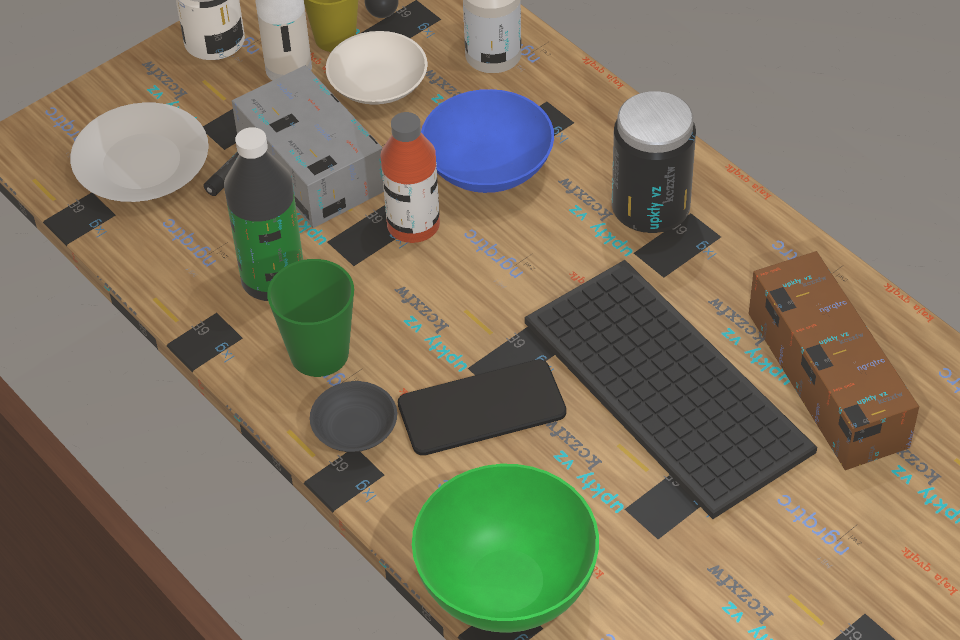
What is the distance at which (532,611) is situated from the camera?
189.5cm

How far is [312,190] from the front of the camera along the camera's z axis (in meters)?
2.170

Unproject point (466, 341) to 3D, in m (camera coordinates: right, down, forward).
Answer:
(-0.014, 0.022, 2.107)

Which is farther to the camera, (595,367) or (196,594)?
(595,367)

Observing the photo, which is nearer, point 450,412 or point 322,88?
point 450,412

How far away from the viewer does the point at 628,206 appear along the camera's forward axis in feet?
7.114

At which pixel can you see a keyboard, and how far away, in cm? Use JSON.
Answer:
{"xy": [670, 388], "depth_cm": 204.0}

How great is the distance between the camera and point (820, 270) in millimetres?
2064

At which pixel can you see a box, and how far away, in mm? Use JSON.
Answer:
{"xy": [832, 360], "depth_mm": 1992}

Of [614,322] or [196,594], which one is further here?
[614,322]

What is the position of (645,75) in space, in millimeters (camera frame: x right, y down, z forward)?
(261, -386, 3260)

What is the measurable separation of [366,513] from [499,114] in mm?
530

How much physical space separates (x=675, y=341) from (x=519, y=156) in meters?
0.314

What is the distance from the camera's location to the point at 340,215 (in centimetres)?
222.3

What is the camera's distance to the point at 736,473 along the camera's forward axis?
1.977 metres

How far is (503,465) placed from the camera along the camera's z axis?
1.920m

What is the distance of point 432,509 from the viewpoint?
190.6 cm

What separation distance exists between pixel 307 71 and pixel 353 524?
22.07 inches

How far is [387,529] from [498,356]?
0.766ft
